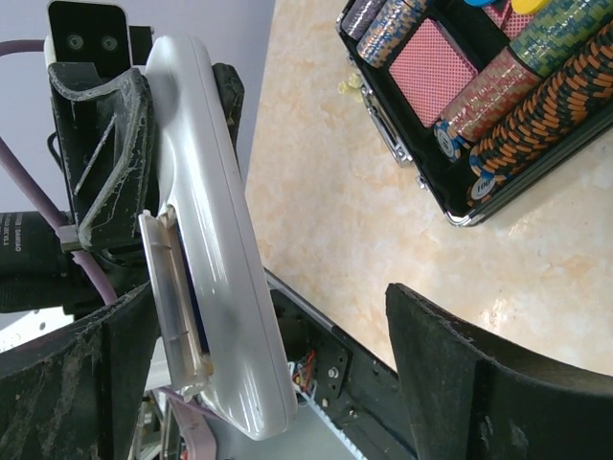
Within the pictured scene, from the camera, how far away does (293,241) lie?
0.631m

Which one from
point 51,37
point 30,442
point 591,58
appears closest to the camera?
point 30,442

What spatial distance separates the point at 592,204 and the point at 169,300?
31.6 cm

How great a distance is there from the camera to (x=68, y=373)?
0.264ft

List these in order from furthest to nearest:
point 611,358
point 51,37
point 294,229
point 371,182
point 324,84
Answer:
point 294,229
point 324,84
point 371,182
point 611,358
point 51,37

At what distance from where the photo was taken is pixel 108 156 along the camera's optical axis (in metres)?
0.157

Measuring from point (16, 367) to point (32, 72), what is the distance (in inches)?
25.66

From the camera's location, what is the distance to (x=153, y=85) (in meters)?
0.131

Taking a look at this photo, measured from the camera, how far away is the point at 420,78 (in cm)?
41.5

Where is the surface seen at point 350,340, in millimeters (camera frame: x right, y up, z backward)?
(54, -138, -520)

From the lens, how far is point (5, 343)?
333 millimetres

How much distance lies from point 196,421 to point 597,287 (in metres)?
0.801

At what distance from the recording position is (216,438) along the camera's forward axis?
0.832 m

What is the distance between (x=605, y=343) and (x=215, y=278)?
310mm

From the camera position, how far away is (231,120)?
0.446ft

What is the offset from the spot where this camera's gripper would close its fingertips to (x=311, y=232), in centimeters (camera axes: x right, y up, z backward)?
(1.9, 1.8, -44.6)

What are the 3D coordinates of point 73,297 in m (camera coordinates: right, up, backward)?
(-0.154, -0.045, -0.264)

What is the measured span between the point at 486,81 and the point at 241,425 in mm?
315

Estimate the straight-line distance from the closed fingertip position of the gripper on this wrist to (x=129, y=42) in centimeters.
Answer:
18.7

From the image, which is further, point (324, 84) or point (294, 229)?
point (294, 229)

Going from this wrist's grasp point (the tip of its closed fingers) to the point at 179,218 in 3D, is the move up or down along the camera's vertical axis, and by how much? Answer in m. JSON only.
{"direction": "up", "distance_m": 0.025}

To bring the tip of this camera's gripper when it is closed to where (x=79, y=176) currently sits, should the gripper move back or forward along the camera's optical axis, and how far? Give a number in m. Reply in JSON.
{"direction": "forward", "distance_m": 0.026}

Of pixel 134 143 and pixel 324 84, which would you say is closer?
pixel 134 143

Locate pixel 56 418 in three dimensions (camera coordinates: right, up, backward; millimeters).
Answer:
(-48, -36, -76)

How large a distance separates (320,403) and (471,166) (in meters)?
0.372

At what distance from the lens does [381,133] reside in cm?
47.2
